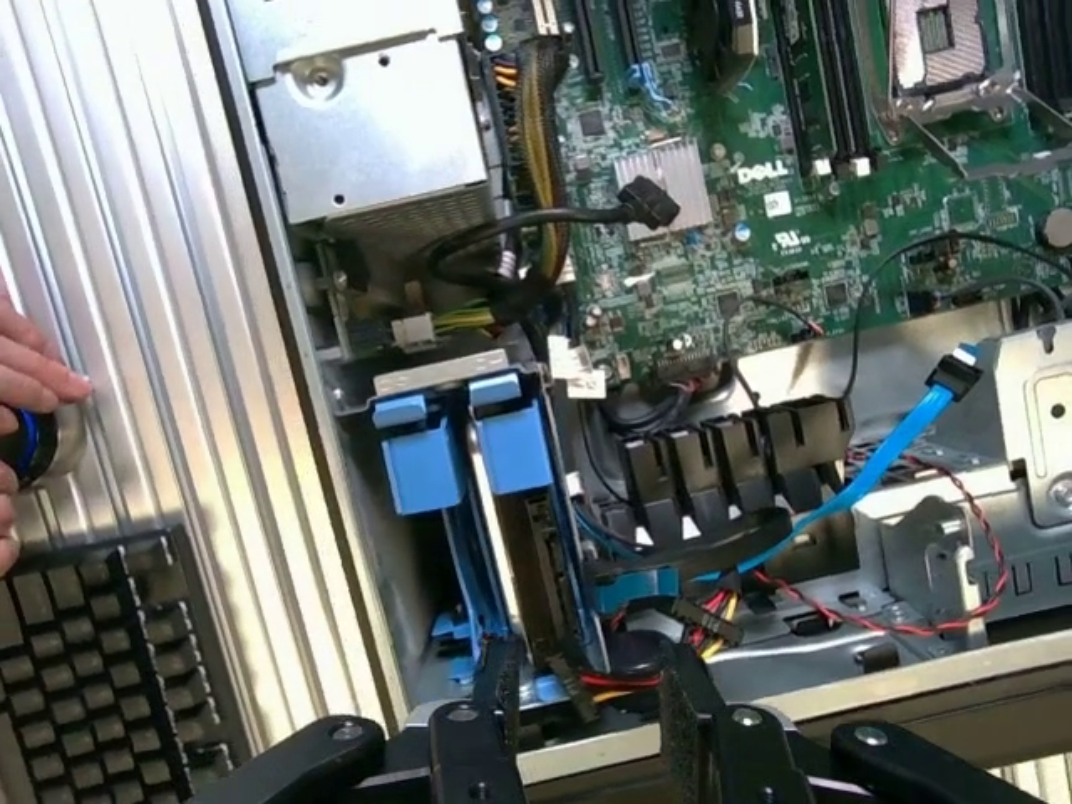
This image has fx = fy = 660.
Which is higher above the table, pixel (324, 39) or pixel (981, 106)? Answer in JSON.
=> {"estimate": "pixel (324, 39)"}
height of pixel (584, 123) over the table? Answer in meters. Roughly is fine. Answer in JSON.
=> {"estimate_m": 0.02}
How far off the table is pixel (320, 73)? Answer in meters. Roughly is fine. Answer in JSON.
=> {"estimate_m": 0.17}
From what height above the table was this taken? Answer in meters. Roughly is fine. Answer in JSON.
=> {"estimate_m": 0.37}
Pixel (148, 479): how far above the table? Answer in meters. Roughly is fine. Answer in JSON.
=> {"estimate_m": 0.00}
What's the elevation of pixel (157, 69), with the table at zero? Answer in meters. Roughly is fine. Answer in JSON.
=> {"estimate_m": 0.00}
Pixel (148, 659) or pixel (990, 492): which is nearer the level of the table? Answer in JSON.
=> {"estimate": "pixel (148, 659)"}
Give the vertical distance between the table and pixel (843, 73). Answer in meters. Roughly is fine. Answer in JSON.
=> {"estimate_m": 0.02}
